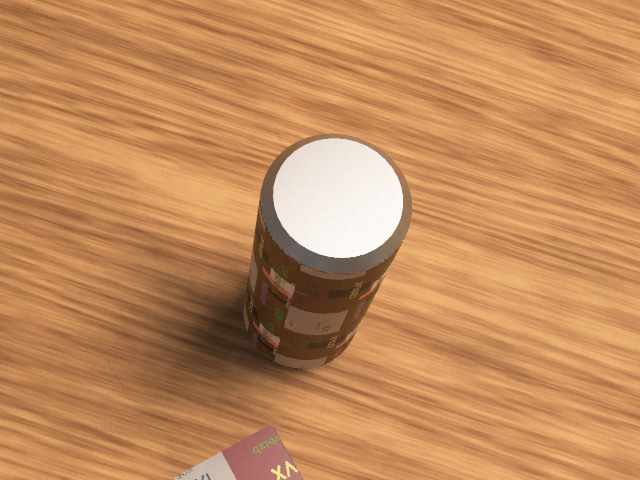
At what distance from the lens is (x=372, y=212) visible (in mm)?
340

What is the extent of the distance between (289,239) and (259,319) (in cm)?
9.1

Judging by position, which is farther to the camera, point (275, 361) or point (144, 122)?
point (144, 122)

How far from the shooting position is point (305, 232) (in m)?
0.334

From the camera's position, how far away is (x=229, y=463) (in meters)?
0.434

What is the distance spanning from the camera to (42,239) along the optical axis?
1.519 ft

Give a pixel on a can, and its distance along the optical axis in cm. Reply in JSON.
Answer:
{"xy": [322, 246], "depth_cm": 33.3}

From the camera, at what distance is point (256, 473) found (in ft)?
1.422

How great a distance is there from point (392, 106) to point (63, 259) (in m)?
0.182

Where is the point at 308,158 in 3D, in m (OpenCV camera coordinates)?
(-0.004, -0.028, 0.345)

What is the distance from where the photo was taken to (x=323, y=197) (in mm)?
340

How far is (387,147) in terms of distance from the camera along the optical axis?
503 millimetres

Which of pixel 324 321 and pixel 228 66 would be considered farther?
pixel 228 66

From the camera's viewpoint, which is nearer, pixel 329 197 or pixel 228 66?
pixel 329 197

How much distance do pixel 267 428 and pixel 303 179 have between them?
14.6cm

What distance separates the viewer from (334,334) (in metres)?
0.405

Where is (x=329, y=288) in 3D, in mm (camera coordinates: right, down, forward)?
(3, 17, 349)

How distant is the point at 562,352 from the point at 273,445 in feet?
0.475
